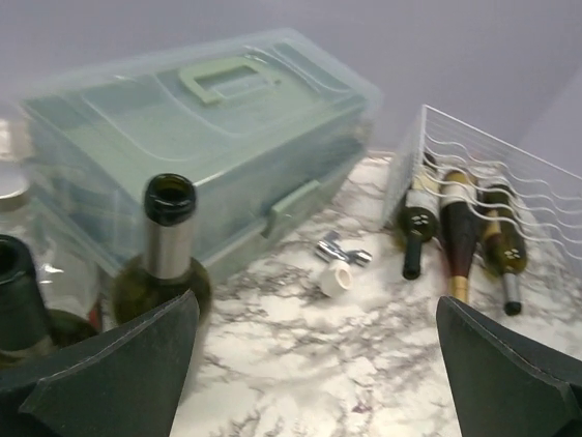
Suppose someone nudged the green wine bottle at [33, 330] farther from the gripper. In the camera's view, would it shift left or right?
left

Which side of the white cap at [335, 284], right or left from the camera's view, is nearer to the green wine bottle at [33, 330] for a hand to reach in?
left

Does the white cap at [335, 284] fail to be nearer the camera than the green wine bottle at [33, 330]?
yes

